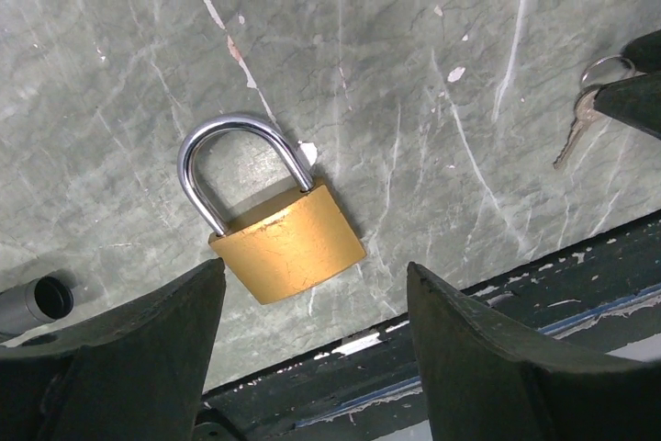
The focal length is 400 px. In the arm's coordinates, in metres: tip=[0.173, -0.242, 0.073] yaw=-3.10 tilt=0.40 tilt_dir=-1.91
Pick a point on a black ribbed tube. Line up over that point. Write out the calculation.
Black ribbed tube: pixel (3, 311)
Going straight down, the gripper lands at: (303, 210)
Gap right in the image: about -0.152 m
Gap up in the image: about -0.048 m
Image right, in the arm's axes = (cos(yaw), sin(yaw)) = (cos(-3.10), sin(-3.10)) = (-0.999, -0.042)
Image up, in the arm's axes = (-sin(yaw), cos(yaw)) = (0.042, -0.999)
Move = gap right * image right + gap up * image up = -0.152 * (-0.999, -0.042) + (-0.048) * (0.042, -0.999) = (0.150, 0.054) m
Target = tip + move = (0.173, -0.242) + (0.150, 0.054) = (0.323, -0.188) m
Distance to move = sqrt(0.150^2 + 0.054^2) = 0.159 m
Lined up before the move (within 0.02 m)? 0.159 >= 0.02, so no
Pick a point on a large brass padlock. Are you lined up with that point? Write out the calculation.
Large brass padlock: pixel (287, 241)
Going straight down, the gripper lands at: (303, 210)
Gap right in the image: about -0.009 m
Gap up in the image: about -0.018 m
Image right, in the arm's axes = (cos(yaw), sin(yaw)) = (cos(-3.10), sin(-3.10)) = (-0.999, -0.042)
Image up, in the arm's axes = (-sin(yaw), cos(yaw)) = (0.042, -0.999)
Move = gap right * image right + gap up * image up = -0.009 * (-0.999, -0.042) + (-0.018) * (0.042, -0.999) = (0.008, 0.018) m
Target = tip + move = (0.173, -0.242) + (0.008, 0.018) = (0.181, -0.224) m
Distance to move = sqrt(0.008^2 + 0.018^2) = 0.01970 m
Lined up (within 0.02 m)? 0.01970 < 0.02, so yes
